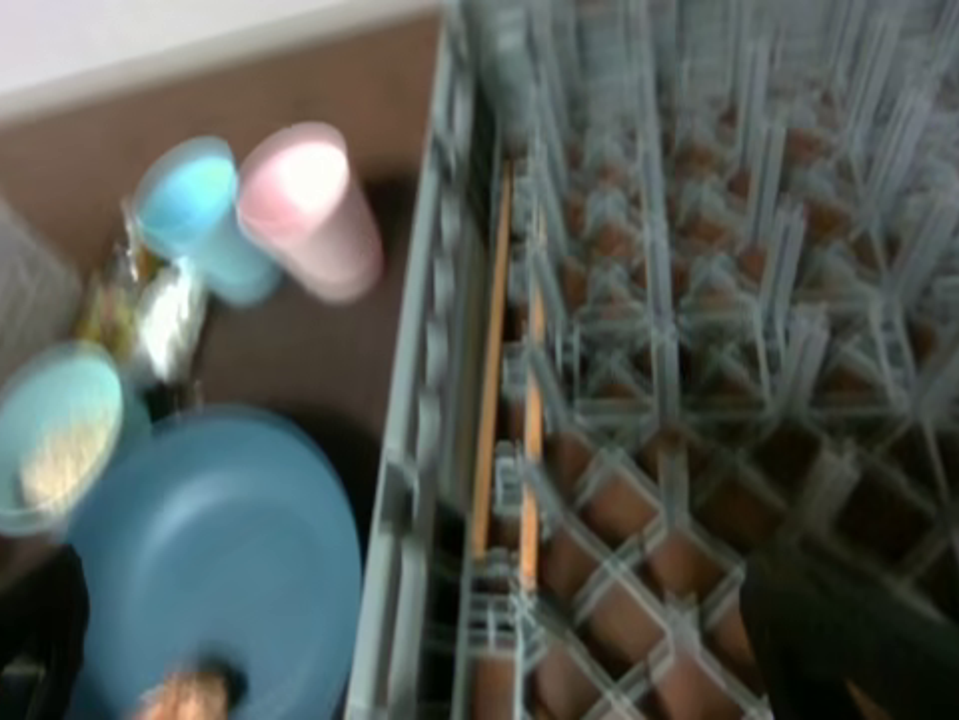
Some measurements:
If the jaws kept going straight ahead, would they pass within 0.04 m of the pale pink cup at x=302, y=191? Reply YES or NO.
NO
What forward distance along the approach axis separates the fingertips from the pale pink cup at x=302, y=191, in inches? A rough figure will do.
I'd say 14 in.
